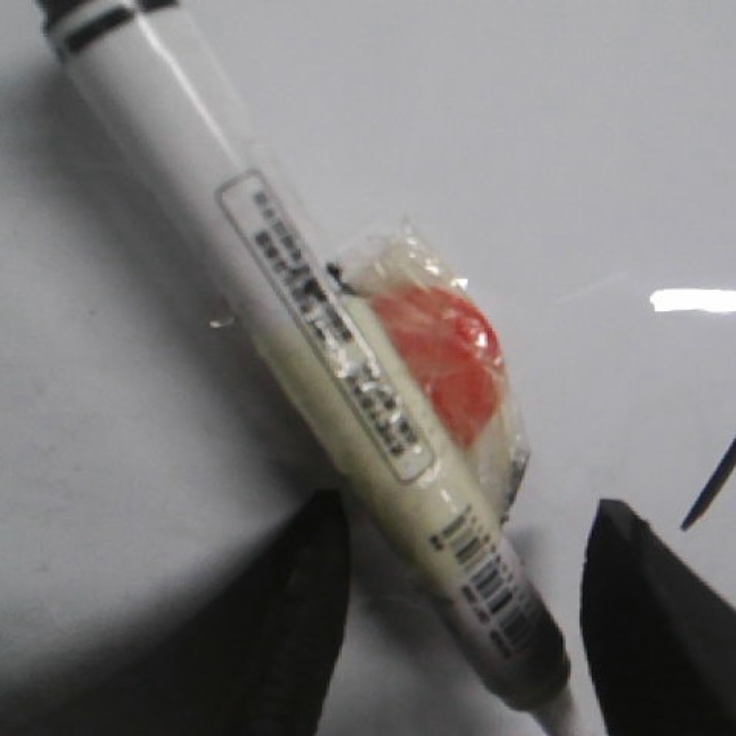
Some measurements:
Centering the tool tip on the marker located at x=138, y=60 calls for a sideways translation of 36 mm left.
